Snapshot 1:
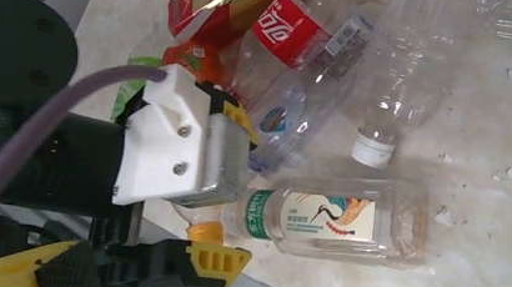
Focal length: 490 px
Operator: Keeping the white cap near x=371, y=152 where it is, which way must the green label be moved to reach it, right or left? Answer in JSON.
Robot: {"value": "right"}
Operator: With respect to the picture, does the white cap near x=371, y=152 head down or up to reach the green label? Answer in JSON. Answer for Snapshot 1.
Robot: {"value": "down"}
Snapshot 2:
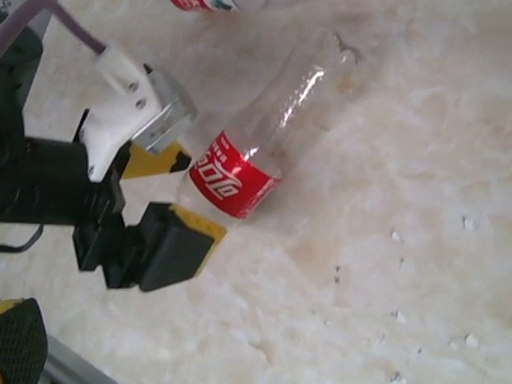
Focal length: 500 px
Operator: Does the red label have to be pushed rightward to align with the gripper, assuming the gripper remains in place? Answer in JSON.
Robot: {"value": true}
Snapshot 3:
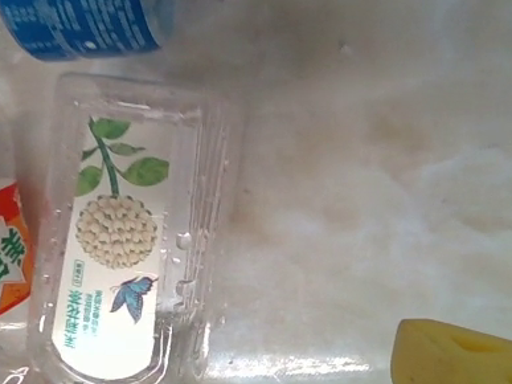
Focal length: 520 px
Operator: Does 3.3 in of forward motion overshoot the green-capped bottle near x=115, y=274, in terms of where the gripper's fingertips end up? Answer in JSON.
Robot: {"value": true}
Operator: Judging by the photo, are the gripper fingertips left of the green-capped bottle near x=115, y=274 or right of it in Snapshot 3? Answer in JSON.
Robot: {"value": "right"}
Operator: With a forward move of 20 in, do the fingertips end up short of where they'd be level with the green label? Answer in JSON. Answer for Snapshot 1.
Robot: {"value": false}
